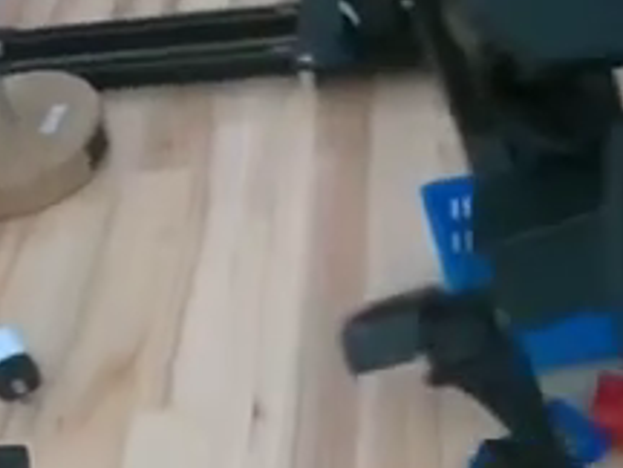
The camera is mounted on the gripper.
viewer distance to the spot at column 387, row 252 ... 618 mm
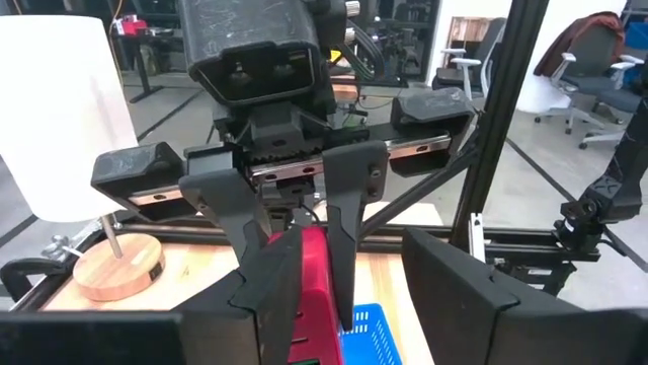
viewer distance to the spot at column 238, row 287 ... 66 mm
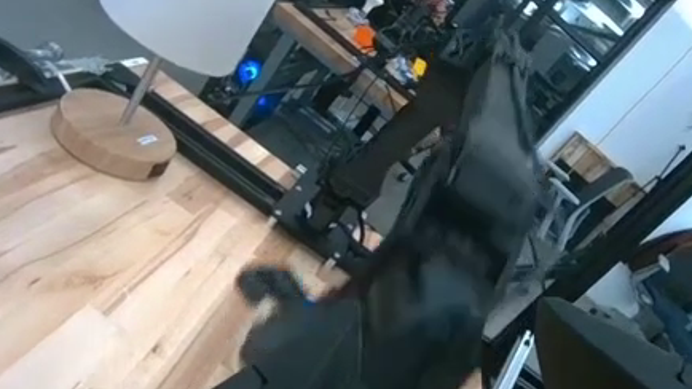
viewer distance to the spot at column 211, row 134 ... 858 mm
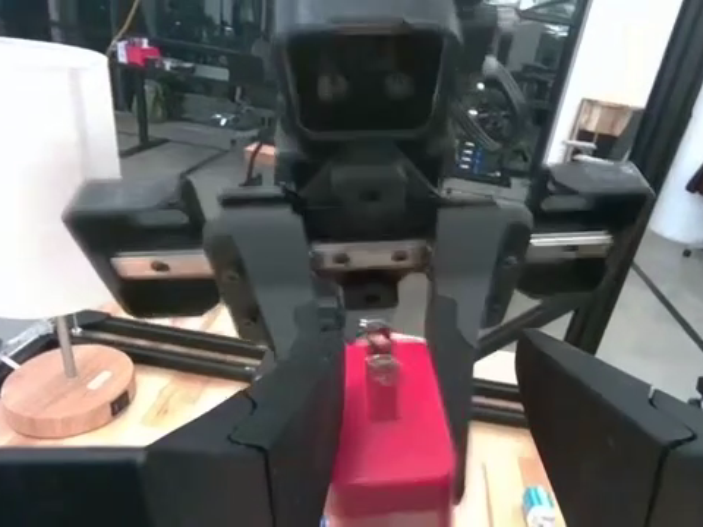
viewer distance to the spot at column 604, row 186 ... 145 mm
